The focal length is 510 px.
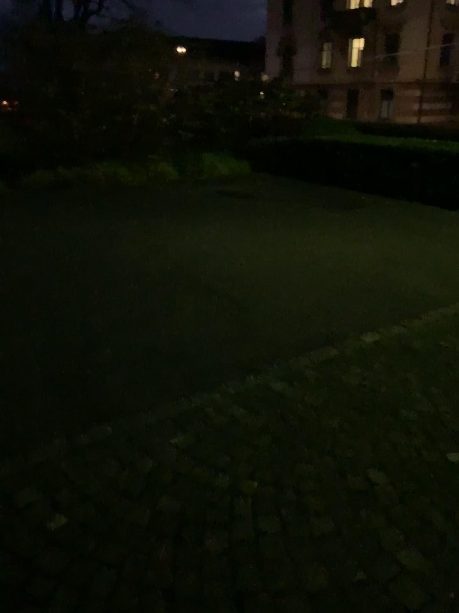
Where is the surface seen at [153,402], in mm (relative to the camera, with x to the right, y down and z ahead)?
(-367, 498, 2494)

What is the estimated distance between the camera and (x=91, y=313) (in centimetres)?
348

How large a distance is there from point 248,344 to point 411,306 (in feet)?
4.43

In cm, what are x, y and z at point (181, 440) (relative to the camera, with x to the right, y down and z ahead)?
(-20, 61, 222)

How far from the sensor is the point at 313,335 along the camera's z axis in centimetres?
324

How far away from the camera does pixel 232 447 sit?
218cm

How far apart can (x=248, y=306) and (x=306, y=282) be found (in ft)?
2.34

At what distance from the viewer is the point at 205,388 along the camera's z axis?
2.63 meters

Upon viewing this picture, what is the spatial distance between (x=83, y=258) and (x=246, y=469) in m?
3.17

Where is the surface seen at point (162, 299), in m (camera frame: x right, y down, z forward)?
(-0.48, 0.00, 3.76)

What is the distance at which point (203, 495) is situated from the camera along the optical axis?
74.8 inches

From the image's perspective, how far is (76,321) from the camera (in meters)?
3.36

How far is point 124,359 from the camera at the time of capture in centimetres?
288

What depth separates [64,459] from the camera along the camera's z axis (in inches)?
81.8

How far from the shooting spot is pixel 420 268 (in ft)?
14.9
